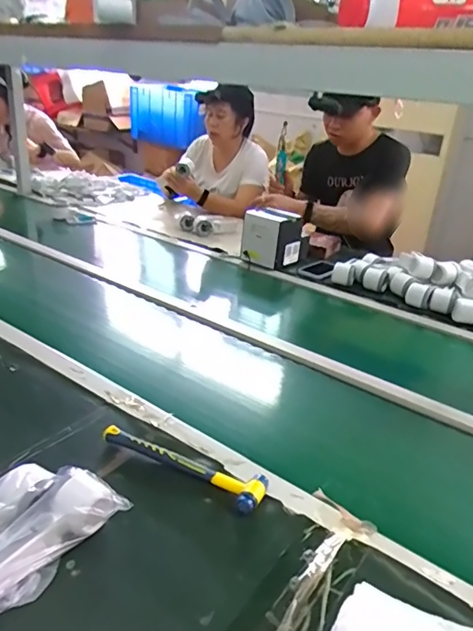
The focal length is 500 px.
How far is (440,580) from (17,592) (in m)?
0.458

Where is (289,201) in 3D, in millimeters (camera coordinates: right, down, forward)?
(170, -362, 1585)

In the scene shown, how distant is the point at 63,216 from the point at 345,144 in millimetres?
1003

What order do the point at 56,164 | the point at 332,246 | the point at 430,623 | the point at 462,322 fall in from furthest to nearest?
the point at 56,164
the point at 332,246
the point at 462,322
the point at 430,623

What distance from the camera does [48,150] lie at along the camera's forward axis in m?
2.387

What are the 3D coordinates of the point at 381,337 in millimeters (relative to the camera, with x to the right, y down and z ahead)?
(617, 95, 2115)

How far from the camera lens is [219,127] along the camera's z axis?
1.927m

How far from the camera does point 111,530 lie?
0.589 metres

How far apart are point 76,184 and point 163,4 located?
56.18 inches

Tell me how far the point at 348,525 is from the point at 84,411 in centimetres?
43.1

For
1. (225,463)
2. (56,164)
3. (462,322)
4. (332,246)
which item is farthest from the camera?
(56,164)

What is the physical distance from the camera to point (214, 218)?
172.3 cm

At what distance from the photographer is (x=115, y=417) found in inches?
30.49

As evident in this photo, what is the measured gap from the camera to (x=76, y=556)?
0.556 m

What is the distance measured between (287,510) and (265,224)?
90.1cm

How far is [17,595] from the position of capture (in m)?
0.503

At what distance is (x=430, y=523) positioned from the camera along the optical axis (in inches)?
26.78

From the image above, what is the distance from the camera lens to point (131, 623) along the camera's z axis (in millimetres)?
497

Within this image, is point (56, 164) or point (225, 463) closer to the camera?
point (225, 463)

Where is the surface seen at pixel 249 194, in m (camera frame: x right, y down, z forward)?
(0.051, -0.488, 2.003)

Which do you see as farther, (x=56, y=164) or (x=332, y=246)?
(x=56, y=164)

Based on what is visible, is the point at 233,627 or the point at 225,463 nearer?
the point at 233,627
